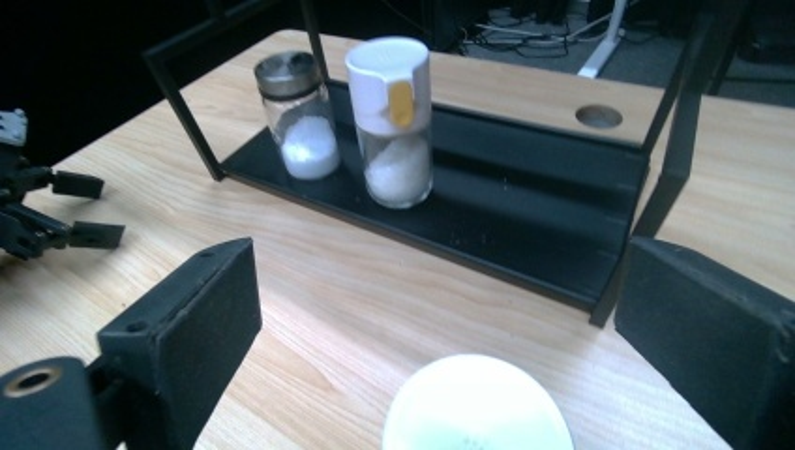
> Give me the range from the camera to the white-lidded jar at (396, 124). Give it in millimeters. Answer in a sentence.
In camera coordinates, the white-lidded jar at (396, 124) has a depth of 282 mm.
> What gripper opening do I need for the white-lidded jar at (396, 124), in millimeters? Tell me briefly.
In reality, the white-lidded jar at (396, 124) is 54 mm wide.
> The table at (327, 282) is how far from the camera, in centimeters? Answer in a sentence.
Measured from the camera, the table at (327, 282) is 33.4 cm away.
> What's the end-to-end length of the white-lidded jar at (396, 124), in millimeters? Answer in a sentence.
The span of the white-lidded jar at (396, 124) along its longest direction is 132 mm.
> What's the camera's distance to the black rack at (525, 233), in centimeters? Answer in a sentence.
The black rack at (525, 233) appears at a camera distance of 33.1 cm.
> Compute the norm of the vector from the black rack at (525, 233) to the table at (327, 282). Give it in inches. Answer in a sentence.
In the real scene, the black rack at (525, 233) and the table at (327, 282) are separated by 6.6 in, point to point.
